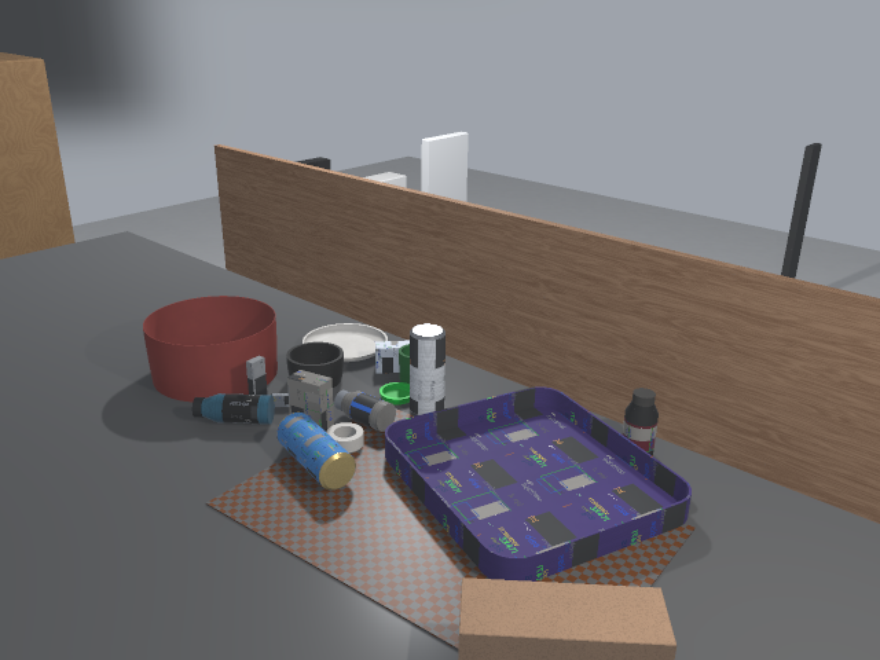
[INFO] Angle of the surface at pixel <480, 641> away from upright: 2°
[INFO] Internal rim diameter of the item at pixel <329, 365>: 82 mm
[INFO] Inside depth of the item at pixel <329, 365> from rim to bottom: 44 mm
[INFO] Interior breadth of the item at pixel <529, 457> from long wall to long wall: 284 mm
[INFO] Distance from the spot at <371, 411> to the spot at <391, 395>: 120 mm
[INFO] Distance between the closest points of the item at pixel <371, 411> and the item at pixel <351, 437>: 16 mm
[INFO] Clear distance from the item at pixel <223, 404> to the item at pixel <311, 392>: 34 mm
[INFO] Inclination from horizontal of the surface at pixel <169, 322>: 89°
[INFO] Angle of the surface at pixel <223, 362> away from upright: 2°
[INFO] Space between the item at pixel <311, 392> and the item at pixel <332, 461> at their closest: 6 mm
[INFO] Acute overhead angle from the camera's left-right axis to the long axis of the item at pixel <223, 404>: 3°
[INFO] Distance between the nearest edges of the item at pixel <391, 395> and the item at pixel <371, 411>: 43 mm
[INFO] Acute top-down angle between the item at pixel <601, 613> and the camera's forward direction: 87°
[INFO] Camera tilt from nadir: 66°
